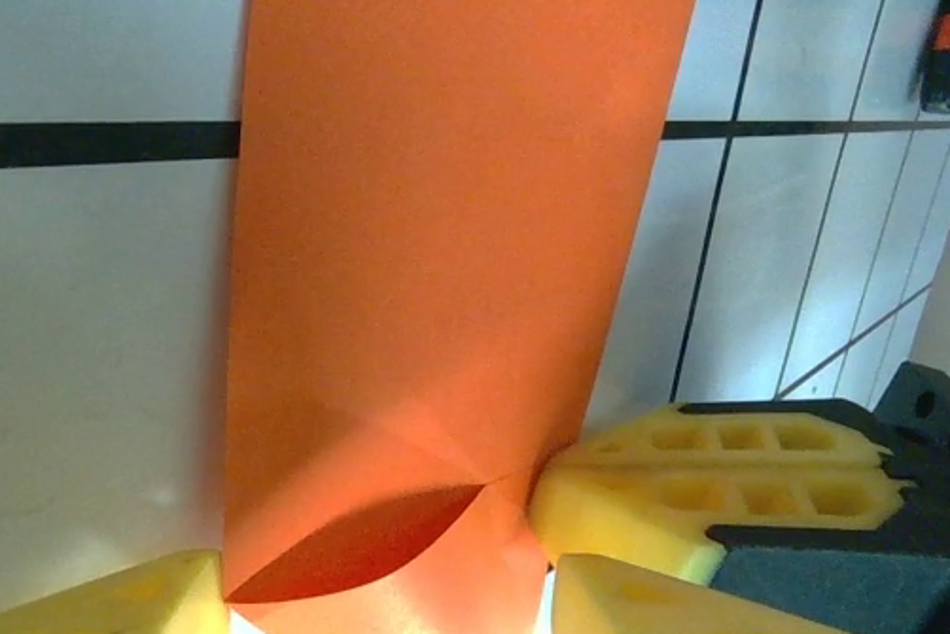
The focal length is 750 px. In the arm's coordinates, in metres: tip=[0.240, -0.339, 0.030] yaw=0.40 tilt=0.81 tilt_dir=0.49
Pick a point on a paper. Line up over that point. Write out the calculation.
Paper: at (468, 21)
Where the gripper would land: (289, 521)
Error right in the picture ≈ 0.035 m
Error up in the picture ≈ 0.065 m
Picture right, in the arm's axes = (cos(yaw), sin(yaw)) = (cos(0.40), sin(0.40)) = (0.921, 0.389)
Picture up, in the arm's axes = (-sin(yaw), cos(yaw)) = (-0.389, 0.921)
Move = error right × picture right + error up × picture up = 0.035 × (0.921, 0.389) + 0.065 × (-0.389, 0.921) = (0.007, 0.073) m
Goal = tip + move = (0.240, -0.339) + (0.007, 0.073) = (0.247, -0.266) m
Length of the move = √(0.007² + 0.073²) = 0.073 m
Already lined up (within 0.02 m)? 0.073 ≥ 0.02, so no
